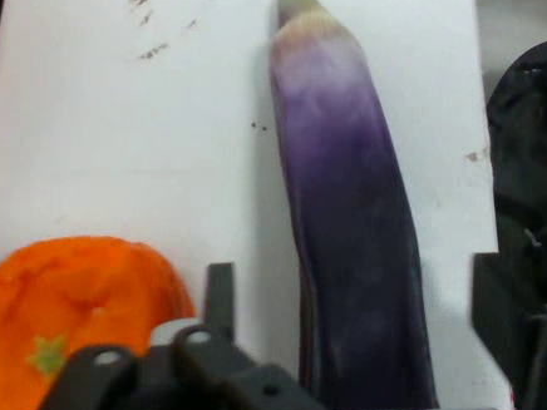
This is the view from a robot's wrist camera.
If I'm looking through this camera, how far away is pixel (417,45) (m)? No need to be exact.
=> 0.25 meters
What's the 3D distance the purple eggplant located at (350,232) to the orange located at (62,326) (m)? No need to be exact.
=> 0.08 meters
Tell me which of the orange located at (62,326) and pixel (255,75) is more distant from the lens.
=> Pixel (255,75)
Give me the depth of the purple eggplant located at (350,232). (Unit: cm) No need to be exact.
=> 21 centimeters
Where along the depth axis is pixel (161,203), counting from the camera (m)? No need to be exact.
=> 0.23 meters
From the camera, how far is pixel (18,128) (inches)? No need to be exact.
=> 9 inches
